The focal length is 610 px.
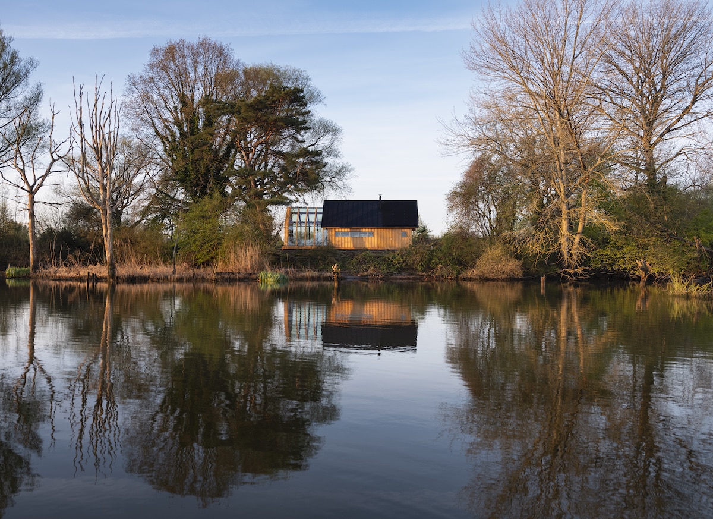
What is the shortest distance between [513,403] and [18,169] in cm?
3340

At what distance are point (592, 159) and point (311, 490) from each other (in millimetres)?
27043

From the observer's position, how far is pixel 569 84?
27.9 m

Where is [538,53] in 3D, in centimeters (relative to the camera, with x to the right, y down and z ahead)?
(831, -941, 2800)

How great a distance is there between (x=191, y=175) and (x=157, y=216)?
3279 mm

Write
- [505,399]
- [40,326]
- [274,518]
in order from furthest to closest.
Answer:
[40,326]
[505,399]
[274,518]

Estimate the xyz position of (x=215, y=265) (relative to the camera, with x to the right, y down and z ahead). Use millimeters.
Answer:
(-7127, 300, 30984)

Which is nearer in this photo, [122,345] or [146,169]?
[122,345]

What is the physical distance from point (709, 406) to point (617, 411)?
1.10 metres

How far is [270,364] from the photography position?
8164mm

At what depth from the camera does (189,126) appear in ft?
124

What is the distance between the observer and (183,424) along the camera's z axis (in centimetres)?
541

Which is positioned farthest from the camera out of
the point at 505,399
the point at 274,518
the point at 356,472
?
the point at 505,399

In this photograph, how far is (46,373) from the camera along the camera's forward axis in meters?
7.30

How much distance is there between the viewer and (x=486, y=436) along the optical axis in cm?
520

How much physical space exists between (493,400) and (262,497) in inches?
123

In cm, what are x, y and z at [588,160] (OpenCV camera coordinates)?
(1064, -452, 2814)

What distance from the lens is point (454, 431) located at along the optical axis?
5367mm

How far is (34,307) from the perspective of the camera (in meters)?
15.4

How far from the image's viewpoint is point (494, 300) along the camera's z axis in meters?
20.1

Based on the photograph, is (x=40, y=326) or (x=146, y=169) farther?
(x=146, y=169)

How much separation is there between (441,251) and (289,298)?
57.1 feet

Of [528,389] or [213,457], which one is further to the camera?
[528,389]
